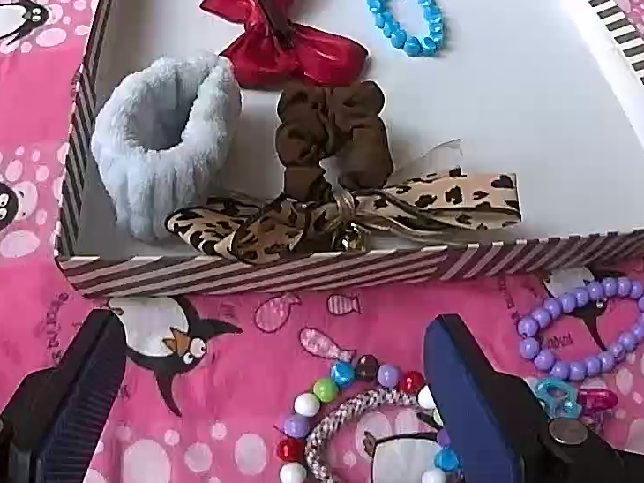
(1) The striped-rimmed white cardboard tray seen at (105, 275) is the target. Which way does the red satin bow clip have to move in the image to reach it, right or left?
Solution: left
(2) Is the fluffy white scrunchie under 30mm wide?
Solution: no
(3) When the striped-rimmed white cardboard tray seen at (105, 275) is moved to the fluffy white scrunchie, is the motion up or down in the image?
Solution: up
